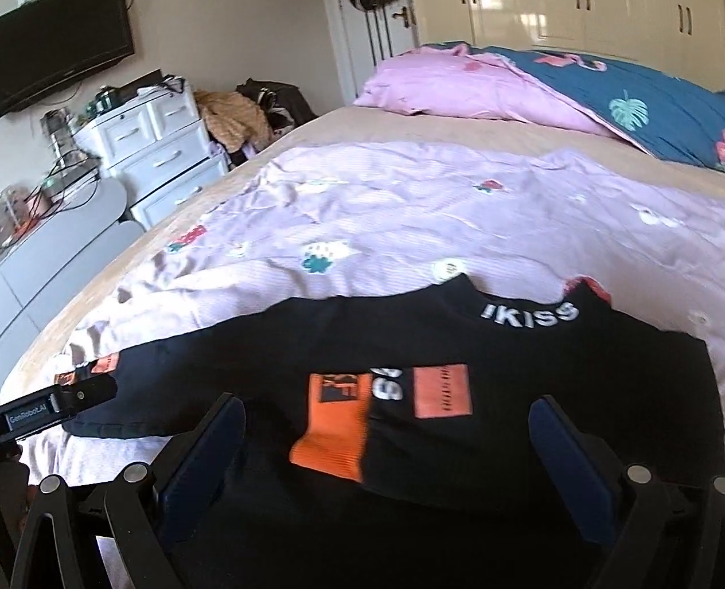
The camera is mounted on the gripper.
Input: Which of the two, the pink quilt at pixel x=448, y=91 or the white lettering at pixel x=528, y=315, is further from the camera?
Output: The pink quilt.
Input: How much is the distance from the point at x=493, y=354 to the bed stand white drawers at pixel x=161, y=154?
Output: 157.6 cm.
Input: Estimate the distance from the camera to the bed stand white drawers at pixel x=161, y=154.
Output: 128.6 cm.
